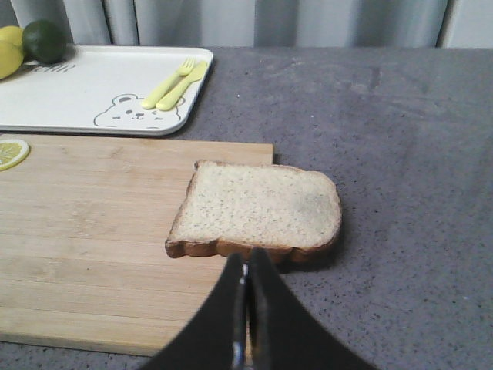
State whether the pale yellow fork at [149, 103] appears left or right of the gripper.
(1) left (2) right
(1) left
Looking down the gripper's axis, how far ahead of the tips is the pale yellow fork at [149, 103]?
(1) 0.418 metres (2) 0.241 metres
(1) 0.418 metres
depth from camera for the bread at [278, 208]
(1) 0.320 metres (2) 0.196 metres
(1) 0.320 metres
